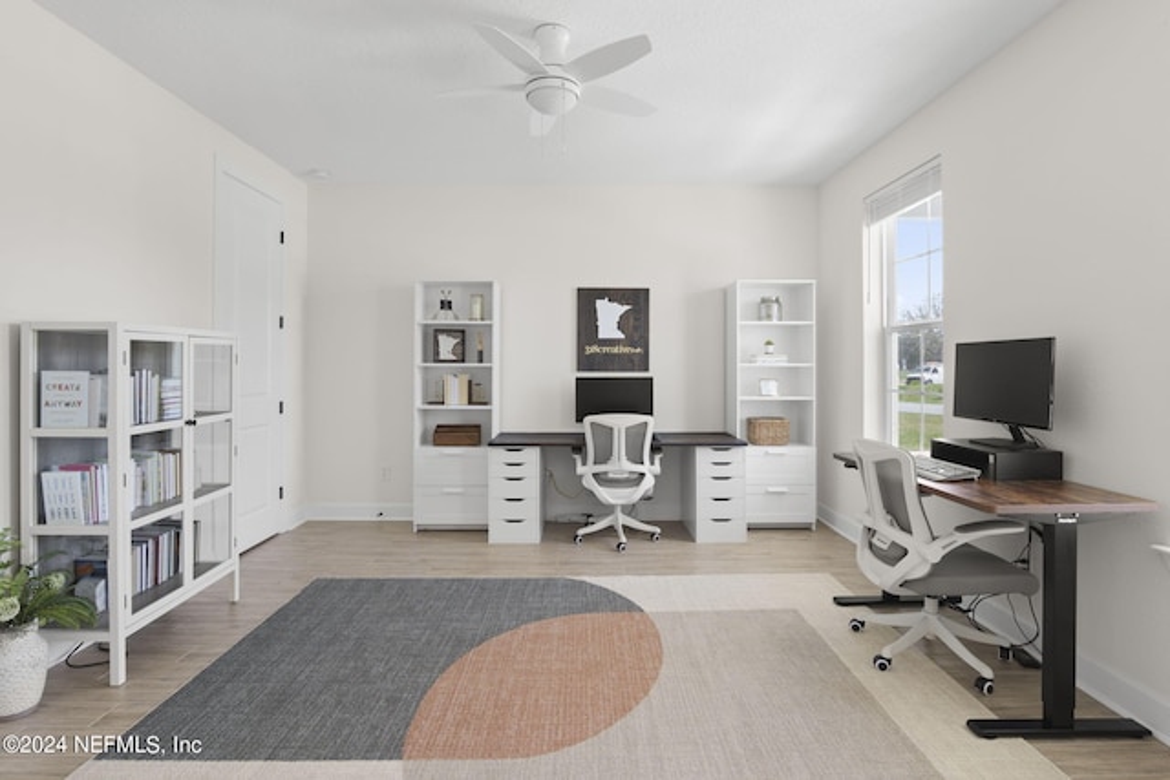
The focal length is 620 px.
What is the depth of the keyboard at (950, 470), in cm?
265.8
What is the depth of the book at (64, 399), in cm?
258.0
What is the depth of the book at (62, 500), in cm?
257.0
